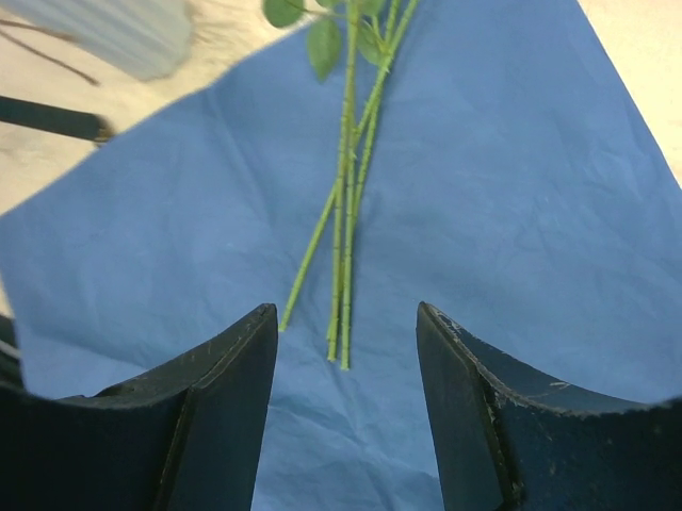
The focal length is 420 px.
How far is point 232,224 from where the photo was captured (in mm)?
349

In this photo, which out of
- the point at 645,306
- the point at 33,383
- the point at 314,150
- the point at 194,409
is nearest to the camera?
the point at 194,409

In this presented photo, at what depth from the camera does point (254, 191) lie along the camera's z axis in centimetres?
34.4

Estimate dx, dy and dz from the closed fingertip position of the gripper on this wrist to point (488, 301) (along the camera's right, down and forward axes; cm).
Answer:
(10.1, 1.1, 15.1)

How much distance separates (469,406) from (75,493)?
0.214ft

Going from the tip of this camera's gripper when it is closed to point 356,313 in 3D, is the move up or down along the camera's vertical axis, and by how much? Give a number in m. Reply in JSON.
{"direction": "down", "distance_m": 0.022}

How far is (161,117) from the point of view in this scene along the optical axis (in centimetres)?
35.6

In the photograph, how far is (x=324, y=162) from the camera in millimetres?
329

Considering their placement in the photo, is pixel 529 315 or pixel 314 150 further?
pixel 314 150

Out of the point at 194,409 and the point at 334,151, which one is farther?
the point at 334,151

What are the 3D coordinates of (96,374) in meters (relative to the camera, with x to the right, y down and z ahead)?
(-0.232, 0.103, 0.381)

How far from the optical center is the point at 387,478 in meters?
0.32

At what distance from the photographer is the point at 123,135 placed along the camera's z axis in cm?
36.1

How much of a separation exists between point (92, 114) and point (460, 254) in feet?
1.18

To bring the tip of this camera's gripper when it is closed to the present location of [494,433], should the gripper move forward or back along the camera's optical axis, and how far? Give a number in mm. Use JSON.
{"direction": "back", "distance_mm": 81}

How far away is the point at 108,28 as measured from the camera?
0.29 meters

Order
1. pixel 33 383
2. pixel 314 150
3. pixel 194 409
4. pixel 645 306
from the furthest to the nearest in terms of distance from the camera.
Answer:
pixel 33 383
pixel 314 150
pixel 645 306
pixel 194 409

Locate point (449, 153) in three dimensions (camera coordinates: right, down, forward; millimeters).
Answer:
(73, -79, 305)

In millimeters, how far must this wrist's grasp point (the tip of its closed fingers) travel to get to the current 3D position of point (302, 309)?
192

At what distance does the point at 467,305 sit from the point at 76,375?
0.36 metres

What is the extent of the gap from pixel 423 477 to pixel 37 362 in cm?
36.7

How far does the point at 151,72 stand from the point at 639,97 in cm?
37.6

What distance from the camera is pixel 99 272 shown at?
0.38 m

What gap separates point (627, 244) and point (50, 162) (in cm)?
50.1

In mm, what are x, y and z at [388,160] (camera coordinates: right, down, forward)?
(29, -77, 316)

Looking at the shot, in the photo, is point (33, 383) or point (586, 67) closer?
point (586, 67)

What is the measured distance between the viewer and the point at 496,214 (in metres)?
0.30
